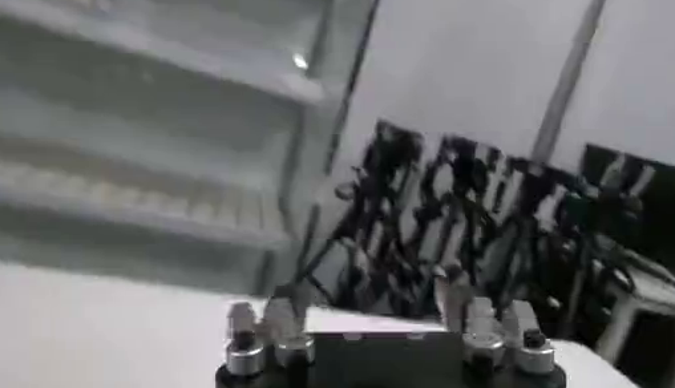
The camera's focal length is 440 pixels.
> does point [451, 199] sit closer to the lens than point [655, 267] does
Yep
> Is point [653, 363] or point [387, 174] the nearer one?
point [387, 174]
> How far back from the lens is point [671, 168] in feet? Roughly is fine. Leave out the unit.
5
> What's the distance between point [195, 283] and point [451, 199] in feet? Roughly is fine. Leave out the unit.
3
> What is the distance between the camera and point [79, 110] in feet? Roughly is fine. Leave out the unit.
4
> Is point [195, 283] out past 2 ft from the camera?
Yep
